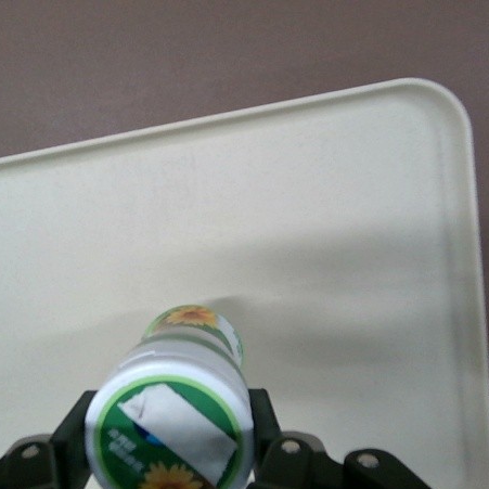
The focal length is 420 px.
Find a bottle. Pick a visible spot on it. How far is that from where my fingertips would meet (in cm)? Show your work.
Where the fingertips would meet: at (176, 404), depth ≈ 15.5 cm
Bottle: at (169, 422), depth ≈ 12.6 cm
Forward = object depth − fingertip depth = 12.6 − 15.5 = -2.9 cm
Right of the fingertips ≈ 0.0 cm
Down from the fingertips ≈ -0.4 cm
Total distance = √(forward² + right² + down²) = √((-2.9)² + 0.0² + (-0.4)²) = 2.9 cm
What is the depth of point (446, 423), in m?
0.26
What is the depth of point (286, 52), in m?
0.23
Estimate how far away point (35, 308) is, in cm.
26.5
